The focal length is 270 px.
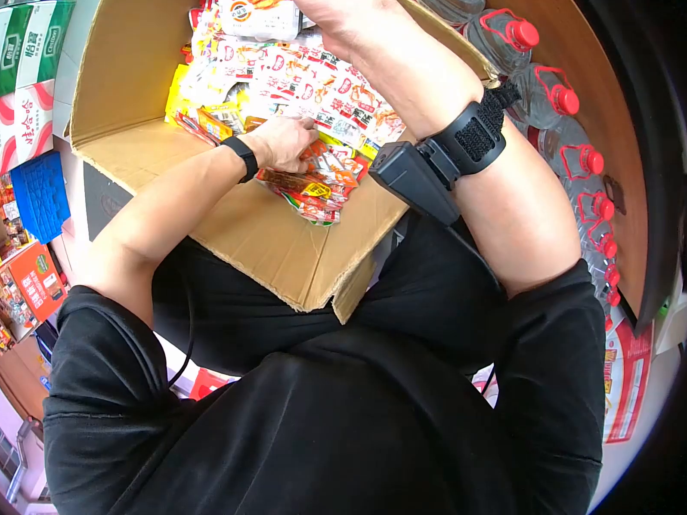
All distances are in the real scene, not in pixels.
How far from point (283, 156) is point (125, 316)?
1.067 ft

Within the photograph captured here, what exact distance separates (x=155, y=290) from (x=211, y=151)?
0.238 m

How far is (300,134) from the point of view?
15.47 inches

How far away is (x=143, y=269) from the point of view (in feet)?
0.637

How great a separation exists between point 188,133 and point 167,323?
44.2 cm

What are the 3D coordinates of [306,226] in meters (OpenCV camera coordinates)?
(-0.074, -0.062, 0.523)

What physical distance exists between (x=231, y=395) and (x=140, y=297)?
0.423ft

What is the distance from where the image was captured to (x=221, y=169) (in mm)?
283

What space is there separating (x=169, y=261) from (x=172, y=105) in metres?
0.410

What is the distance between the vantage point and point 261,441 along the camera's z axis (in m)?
0.159

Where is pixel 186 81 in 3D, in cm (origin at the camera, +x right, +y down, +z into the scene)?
(-30.6, -35.9, 37.6)

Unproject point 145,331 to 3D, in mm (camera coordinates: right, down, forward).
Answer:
(-157, 66, 165)

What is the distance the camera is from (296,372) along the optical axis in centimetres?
24.2

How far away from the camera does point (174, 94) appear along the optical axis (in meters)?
0.438

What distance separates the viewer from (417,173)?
6.29 inches

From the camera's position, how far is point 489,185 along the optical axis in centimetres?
15.7

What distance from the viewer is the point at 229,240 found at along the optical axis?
1.186ft
